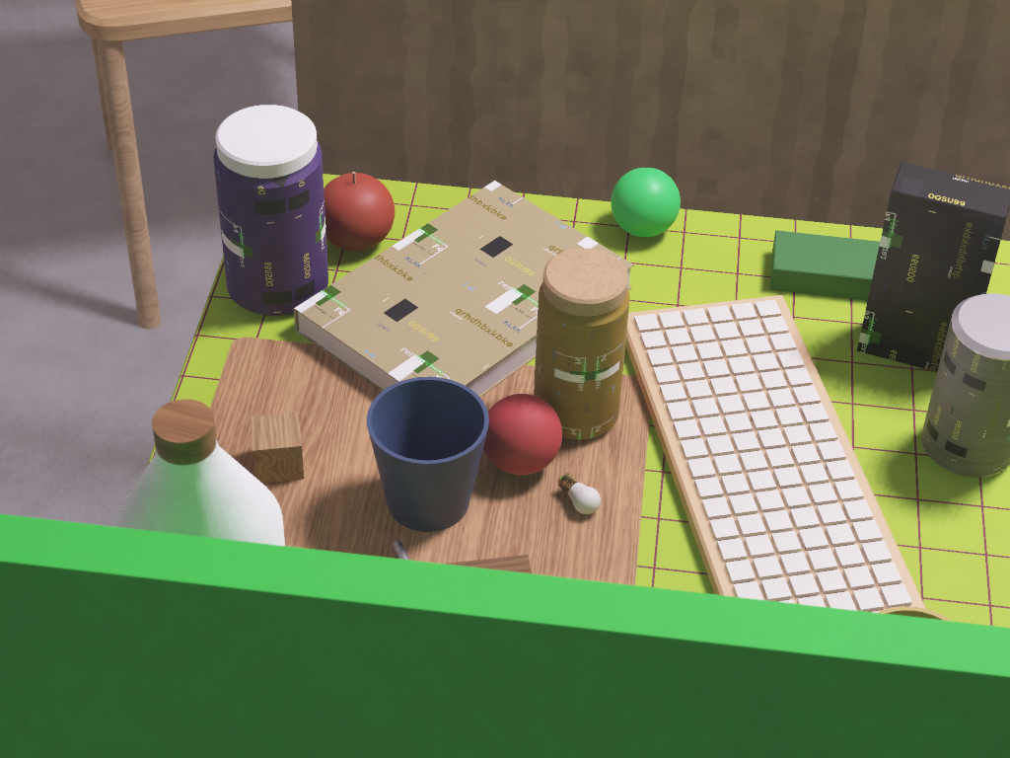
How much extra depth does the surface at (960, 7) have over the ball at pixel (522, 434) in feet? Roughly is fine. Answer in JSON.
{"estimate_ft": 1}
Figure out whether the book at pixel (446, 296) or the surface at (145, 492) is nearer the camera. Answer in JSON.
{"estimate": "surface at (145, 492)"}
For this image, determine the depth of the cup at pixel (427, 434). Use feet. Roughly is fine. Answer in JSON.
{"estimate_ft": 4}
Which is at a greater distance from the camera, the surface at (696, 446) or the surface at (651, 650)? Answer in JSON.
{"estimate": "surface at (696, 446)"}
